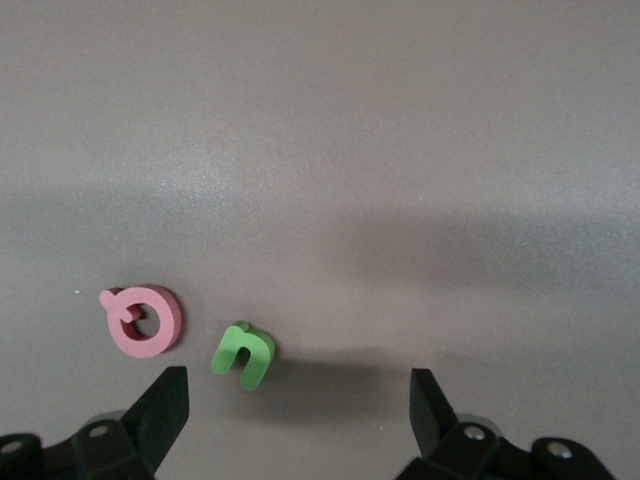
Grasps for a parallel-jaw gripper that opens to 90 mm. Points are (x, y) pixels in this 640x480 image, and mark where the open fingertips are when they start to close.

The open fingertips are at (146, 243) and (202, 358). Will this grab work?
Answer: No

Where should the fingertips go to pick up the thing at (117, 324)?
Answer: [[116, 258], [172, 372]]

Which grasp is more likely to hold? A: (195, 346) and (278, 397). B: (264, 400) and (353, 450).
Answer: A

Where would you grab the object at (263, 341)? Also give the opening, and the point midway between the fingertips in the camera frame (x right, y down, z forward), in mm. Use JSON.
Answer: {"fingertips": [[202, 329], [291, 376]], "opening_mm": 46, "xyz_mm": [-35, 49, 175]}

